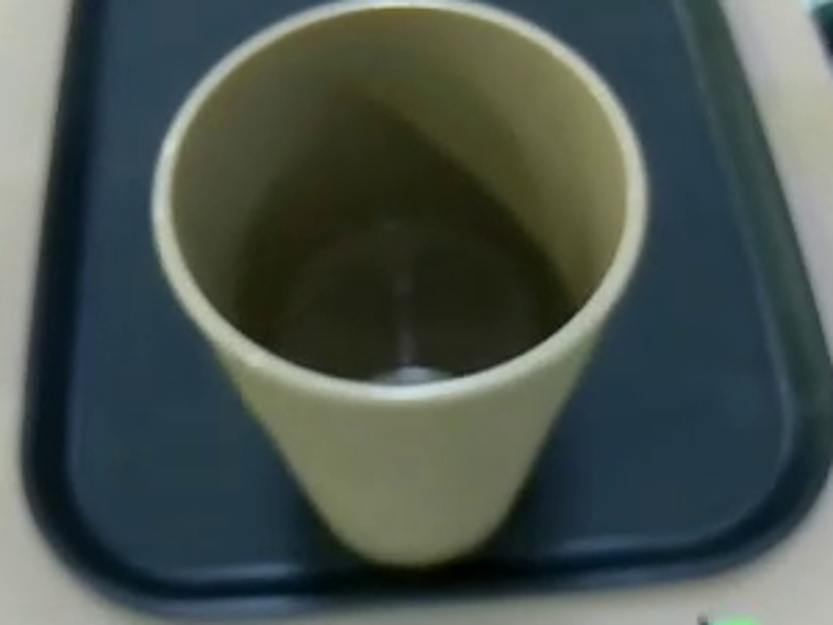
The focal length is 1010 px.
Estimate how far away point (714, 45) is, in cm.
36.9
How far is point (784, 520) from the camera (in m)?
0.285
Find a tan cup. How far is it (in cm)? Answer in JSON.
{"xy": [404, 281], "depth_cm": 28.1}
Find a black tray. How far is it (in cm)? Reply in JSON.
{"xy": [748, 340], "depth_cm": 32.2}
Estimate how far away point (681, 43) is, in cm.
37.7
